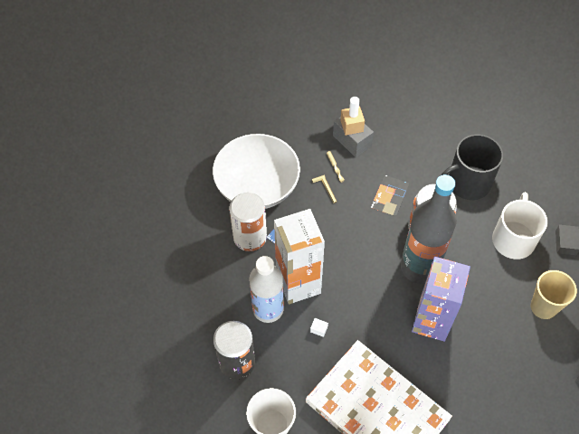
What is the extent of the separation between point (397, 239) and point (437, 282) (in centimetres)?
25.0

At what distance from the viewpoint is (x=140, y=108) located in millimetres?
1728

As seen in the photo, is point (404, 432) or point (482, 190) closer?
point (404, 432)

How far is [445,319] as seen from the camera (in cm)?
137.1

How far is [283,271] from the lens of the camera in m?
1.42

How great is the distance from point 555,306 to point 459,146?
362 mm

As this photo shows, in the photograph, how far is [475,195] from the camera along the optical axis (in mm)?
1589

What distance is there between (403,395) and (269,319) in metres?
0.28

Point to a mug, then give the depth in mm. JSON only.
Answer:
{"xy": [475, 158], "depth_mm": 1626}

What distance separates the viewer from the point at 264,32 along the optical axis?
184.0 cm

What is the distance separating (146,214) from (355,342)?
496 millimetres

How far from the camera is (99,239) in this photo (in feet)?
5.13

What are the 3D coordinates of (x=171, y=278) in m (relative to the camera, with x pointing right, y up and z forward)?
(-0.229, -0.120, 1.518)

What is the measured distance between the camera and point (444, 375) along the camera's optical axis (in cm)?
141.8

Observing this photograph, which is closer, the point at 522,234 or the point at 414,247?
the point at 414,247

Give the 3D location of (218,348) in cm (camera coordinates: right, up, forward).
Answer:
(-11.9, -22.1, 131.8)

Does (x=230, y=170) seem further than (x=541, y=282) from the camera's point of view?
Yes

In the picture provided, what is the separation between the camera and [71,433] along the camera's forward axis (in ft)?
4.49

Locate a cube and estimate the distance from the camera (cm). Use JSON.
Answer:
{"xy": [352, 122], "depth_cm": 159.1}
